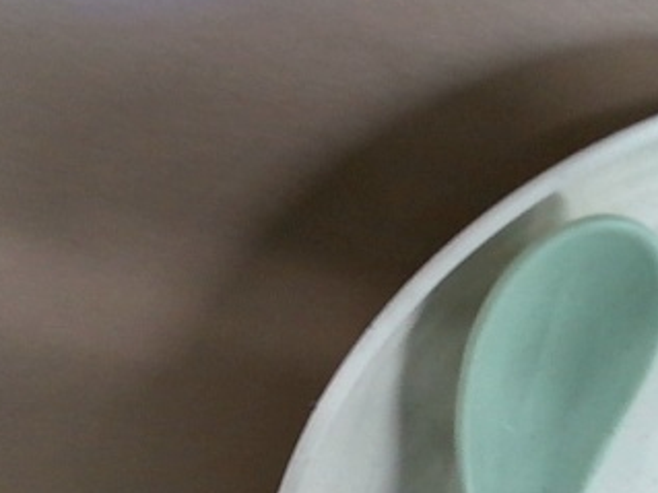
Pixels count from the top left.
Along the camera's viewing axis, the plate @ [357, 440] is 0.14m out.
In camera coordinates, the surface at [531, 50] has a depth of 0.15m.
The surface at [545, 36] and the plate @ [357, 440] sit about 0.08m from each other.
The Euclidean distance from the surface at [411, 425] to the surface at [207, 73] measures 0.07m.
